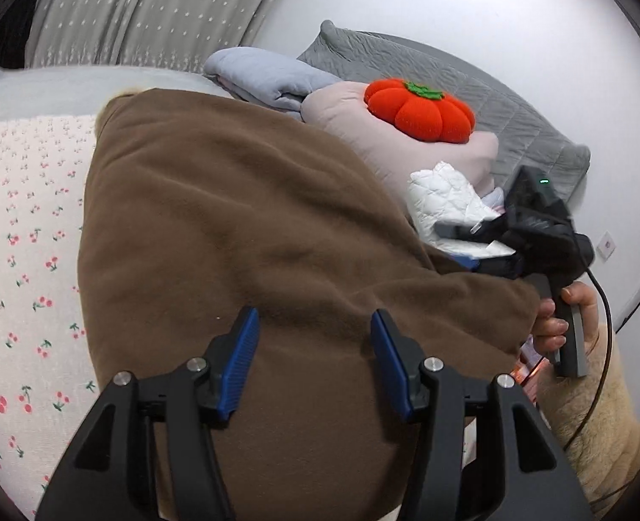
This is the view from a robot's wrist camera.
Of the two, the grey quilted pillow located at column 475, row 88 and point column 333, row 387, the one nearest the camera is point column 333, row 387.
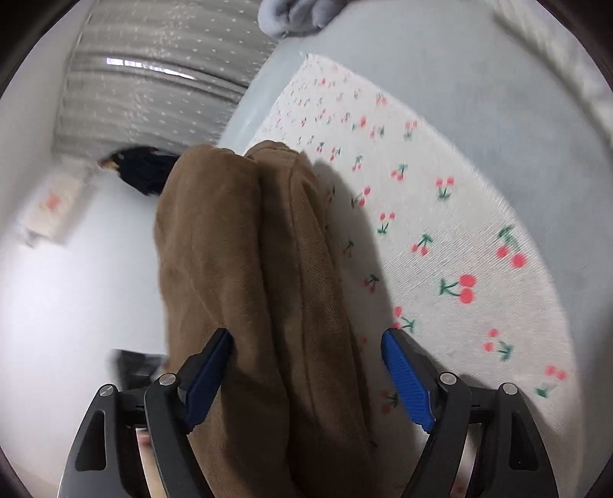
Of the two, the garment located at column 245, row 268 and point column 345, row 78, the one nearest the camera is the garment located at column 245, row 268.
